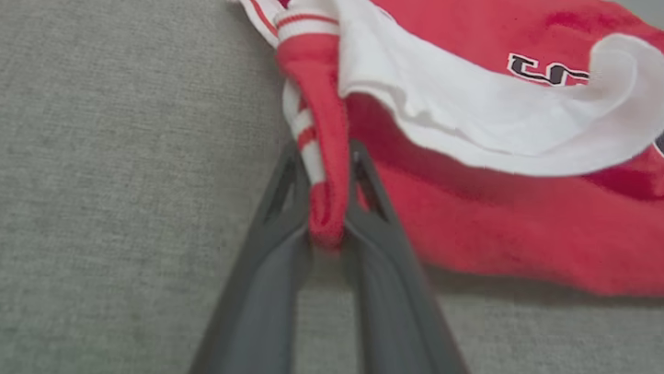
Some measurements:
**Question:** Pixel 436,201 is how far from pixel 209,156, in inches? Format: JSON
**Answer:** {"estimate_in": 3.2}

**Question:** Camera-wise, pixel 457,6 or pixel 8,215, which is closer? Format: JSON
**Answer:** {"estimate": "pixel 8,215"}

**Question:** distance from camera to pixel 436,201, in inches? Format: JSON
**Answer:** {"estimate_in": 6.2}

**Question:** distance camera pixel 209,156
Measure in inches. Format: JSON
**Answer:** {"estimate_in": 6.4}

